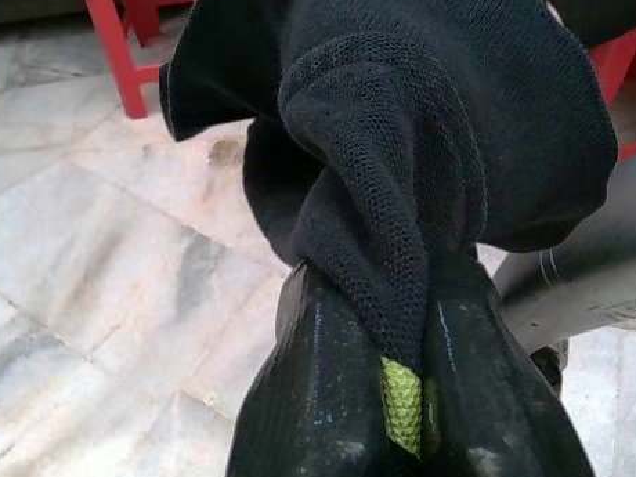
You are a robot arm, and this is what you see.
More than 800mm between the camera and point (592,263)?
No.
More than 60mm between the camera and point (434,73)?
Yes.
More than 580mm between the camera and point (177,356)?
Yes.
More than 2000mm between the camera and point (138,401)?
No.
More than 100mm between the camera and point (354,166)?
No.
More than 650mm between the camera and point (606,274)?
No.
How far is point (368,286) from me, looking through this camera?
About 67mm.
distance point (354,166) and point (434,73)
About 23mm.
